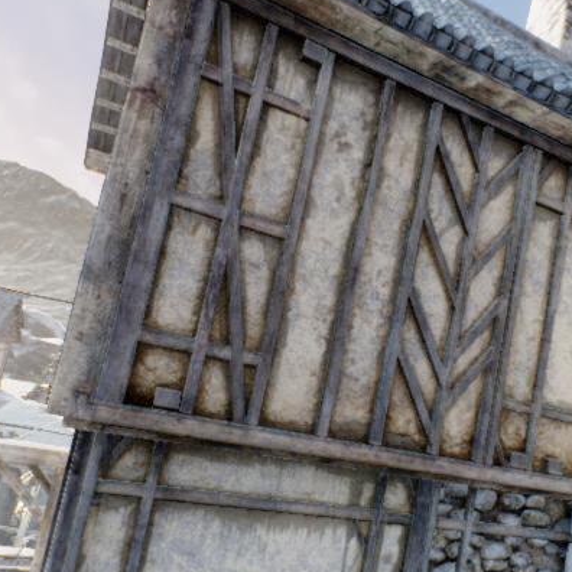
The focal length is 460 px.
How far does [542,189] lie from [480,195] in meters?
0.74

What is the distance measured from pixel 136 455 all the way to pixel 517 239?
356 centimetres

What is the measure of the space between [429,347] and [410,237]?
863 millimetres

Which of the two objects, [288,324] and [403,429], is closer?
[288,324]

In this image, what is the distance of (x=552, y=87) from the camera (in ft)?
11.7

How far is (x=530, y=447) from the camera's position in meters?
3.82

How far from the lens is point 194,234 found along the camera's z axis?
10.1 feet

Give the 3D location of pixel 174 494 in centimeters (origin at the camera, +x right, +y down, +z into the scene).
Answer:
(-85, 159, 336)

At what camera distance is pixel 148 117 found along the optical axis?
3107 mm

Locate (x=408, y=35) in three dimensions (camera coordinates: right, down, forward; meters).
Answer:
(0.84, -1.70, 3.37)

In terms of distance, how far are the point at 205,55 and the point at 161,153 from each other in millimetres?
765

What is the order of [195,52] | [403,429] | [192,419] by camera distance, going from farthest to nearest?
[403,429]
[195,52]
[192,419]

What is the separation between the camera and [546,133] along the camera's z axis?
4033 mm

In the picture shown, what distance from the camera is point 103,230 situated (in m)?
2.93

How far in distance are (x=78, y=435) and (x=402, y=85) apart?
357 centimetres

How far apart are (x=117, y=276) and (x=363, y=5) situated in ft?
7.76

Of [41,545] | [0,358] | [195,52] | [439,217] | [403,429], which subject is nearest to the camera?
[195,52]

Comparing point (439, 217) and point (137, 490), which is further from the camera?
point (439, 217)

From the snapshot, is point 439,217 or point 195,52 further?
point 439,217

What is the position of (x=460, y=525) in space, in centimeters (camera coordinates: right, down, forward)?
(165, 228, 419)

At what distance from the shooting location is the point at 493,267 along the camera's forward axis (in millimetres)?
3917

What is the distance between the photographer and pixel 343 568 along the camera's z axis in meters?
3.78

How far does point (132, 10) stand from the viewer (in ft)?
20.5
